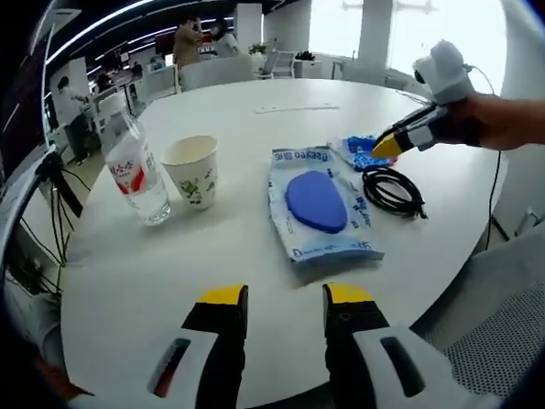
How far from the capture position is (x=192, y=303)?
16.4 cm

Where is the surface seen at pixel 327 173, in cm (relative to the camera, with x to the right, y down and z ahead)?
(8.7, -4.9, 29.7)

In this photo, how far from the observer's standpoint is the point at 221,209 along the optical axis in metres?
0.254

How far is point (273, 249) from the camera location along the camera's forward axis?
21.1cm

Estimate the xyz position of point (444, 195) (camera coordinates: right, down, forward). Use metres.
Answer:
(0.339, -0.016, 0.270)

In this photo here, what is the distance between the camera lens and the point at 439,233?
212 mm

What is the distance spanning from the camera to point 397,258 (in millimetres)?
193

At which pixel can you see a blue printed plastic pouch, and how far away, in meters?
[356,149], 0.340 meters

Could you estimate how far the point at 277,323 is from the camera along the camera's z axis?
15.4 centimetres

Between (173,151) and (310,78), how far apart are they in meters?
3.526

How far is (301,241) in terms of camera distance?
20.4 cm

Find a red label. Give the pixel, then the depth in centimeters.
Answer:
[137,173], 17.5 centimeters

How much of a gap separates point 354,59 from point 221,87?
9.429 ft

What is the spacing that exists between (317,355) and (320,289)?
0.068m

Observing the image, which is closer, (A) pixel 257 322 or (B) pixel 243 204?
(A) pixel 257 322

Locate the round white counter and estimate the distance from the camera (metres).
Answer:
(170, 285), 0.176 metres

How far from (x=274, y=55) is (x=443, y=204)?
9.038 ft

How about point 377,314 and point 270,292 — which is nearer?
point 377,314

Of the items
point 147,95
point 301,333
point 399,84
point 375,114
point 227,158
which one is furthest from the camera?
point 147,95

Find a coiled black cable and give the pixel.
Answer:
[392, 190]

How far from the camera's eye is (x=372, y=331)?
59 millimetres
